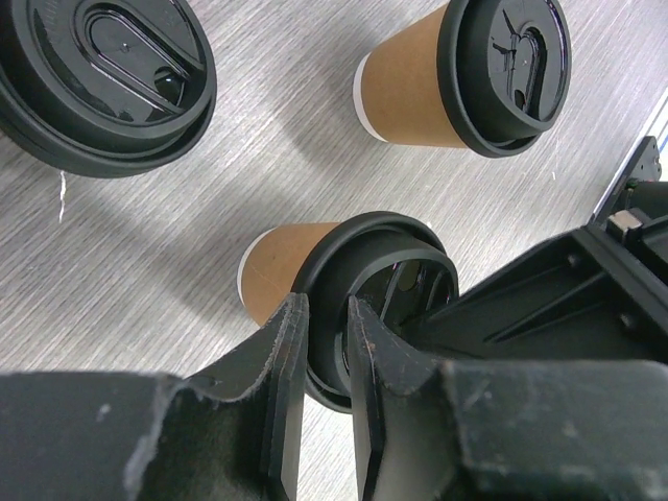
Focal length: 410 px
Between the surface at 267,371 and the surface at 91,333, the one closer to the camera is the surface at 267,371.
The cup @ 273,280 and the surface at 68,427 differ in depth, and the closer of them is the surface at 68,427.
Measured point to point, the cup @ 273,280 and the surface at 68,427 are 156 mm apart.
Ranking the surface at 201,242 and the surface at 636,85 by depth, the farther comes out as the surface at 636,85.
In the real scene, the surface at 267,371 and the surface at 91,333 are separated by 158 mm, point to point.
The real-world distance between the surface at 636,85 and the surface at 98,135 is approximately 599 mm.
The offset in depth of the surface at 98,135 relative to the surface at 410,350 is 54 mm.
Taking depth into account, the surface at 410,350 and the surface at 201,242 are 158 mm apart.
